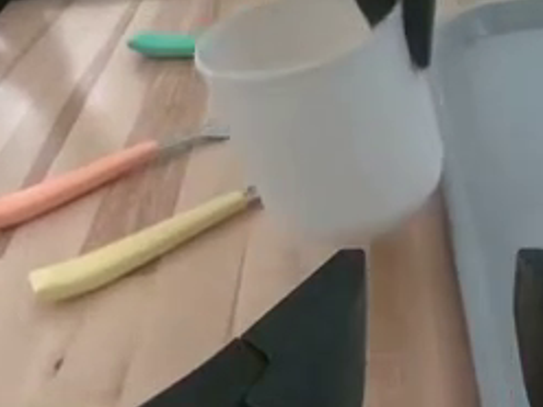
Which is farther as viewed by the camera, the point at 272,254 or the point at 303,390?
the point at 272,254

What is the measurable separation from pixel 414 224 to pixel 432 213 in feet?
0.036

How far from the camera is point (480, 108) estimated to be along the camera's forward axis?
40.5 cm

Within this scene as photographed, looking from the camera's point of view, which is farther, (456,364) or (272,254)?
(272,254)

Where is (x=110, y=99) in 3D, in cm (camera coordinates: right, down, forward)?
(-11.0, -7.3, 51.2)

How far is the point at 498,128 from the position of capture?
0.387 metres

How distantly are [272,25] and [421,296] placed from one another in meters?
0.133

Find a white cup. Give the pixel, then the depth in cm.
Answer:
[325,114], 25.1 cm

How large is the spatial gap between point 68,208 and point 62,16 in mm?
296

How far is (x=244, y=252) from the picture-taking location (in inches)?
14.16

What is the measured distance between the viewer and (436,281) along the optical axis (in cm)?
31.5

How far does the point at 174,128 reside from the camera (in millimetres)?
465

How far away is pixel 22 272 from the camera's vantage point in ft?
1.269

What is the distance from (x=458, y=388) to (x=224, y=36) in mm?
164

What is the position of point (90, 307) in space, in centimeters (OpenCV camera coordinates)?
(-8.3, 4.8, 35.4)

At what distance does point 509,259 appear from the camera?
0.312 m

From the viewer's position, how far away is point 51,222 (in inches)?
16.35

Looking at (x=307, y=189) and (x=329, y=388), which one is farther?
(x=307, y=189)
